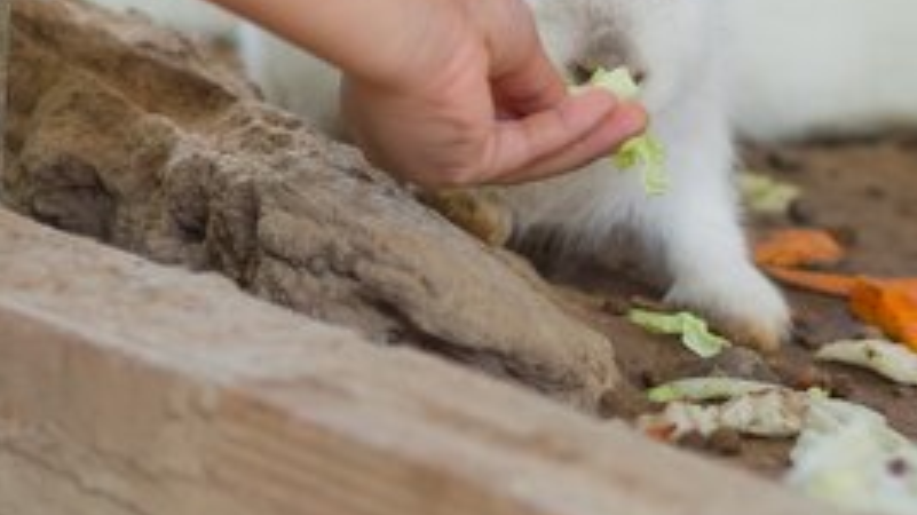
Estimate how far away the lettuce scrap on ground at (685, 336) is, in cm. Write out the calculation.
Edge pixels: (631, 307), (723, 352)
Actual size ~ 10.2 cm
Apparent size = sqrt((723 - 631)**2 + (352 - 307)**2) = 102 px
Focal length ~ 3300 px
Depth = focal length * actual size / apparent size = 3300 * 10.2 / 102 = 330.0 cm
